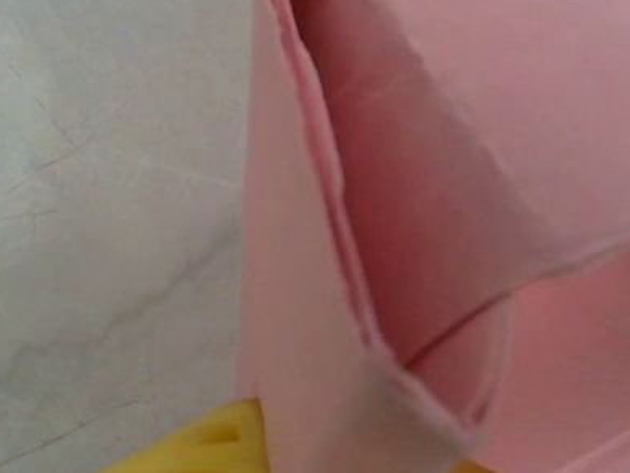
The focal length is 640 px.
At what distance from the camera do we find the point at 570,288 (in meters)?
0.16

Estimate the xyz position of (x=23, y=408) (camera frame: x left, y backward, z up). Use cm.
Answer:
(5.5, -12.0, -3.3)

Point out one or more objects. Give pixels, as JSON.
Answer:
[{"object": "paper box", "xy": [554, 135]}]

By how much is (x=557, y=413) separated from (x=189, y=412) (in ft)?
0.27

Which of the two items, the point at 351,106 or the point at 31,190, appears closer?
the point at 351,106

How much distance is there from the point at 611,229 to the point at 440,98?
0.02 meters

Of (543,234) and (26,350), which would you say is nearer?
(543,234)

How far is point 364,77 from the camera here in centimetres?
7.5

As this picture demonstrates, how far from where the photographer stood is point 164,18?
0.517 feet

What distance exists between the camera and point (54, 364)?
0.12 meters

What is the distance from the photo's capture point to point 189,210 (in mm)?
142

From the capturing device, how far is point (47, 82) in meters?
0.14

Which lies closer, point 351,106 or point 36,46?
point 351,106

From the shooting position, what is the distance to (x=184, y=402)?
12.8 cm

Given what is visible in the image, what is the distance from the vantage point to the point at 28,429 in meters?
0.12

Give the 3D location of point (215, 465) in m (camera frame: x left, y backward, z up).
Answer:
(0.011, -0.073, -0.026)

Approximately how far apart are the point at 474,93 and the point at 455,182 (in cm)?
1.3

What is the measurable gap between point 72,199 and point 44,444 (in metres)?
0.05
